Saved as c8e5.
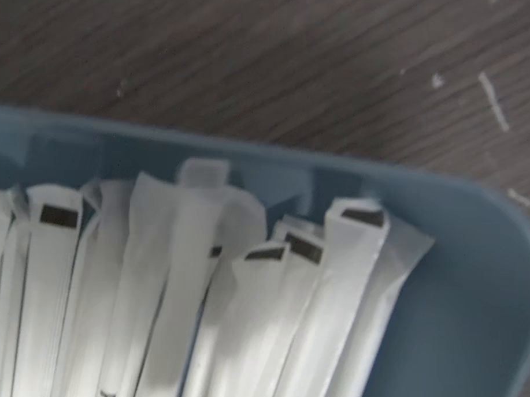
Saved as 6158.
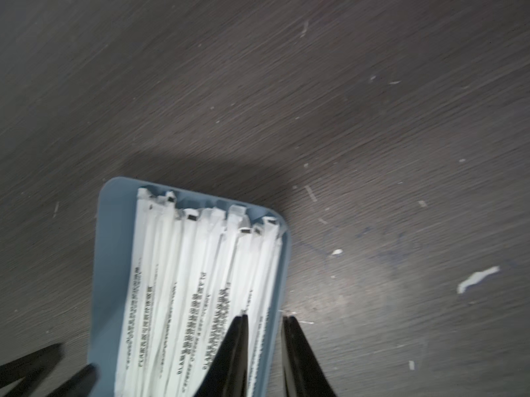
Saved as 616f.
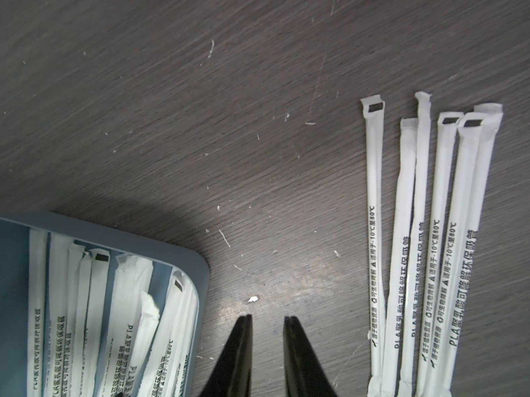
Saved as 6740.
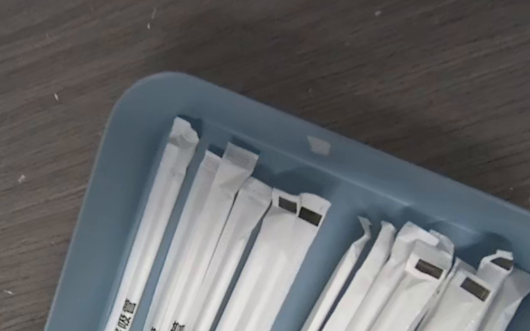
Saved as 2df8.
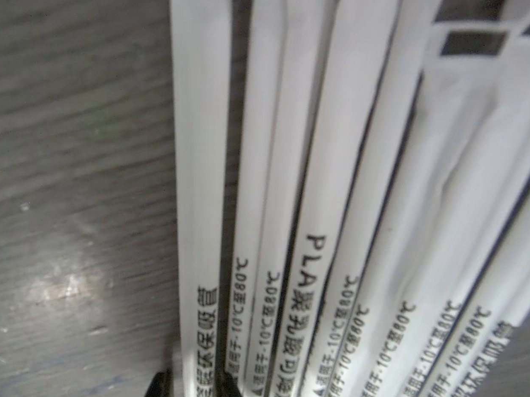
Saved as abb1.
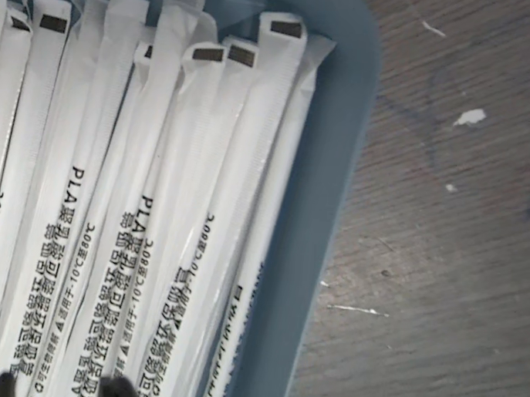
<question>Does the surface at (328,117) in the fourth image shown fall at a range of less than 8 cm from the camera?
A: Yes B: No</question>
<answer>B</answer>
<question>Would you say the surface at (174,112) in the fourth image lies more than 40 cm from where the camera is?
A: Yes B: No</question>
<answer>B</answer>
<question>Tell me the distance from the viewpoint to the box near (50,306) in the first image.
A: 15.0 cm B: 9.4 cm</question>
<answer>B</answer>
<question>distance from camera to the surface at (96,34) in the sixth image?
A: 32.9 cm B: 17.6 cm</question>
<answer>B</answer>
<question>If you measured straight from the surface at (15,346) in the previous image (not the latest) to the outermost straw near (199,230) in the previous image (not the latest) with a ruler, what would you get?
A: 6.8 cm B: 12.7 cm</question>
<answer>A</answer>
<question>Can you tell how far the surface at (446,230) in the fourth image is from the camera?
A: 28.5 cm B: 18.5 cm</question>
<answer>B</answer>
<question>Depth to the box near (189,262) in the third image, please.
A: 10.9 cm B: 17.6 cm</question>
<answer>B</answer>
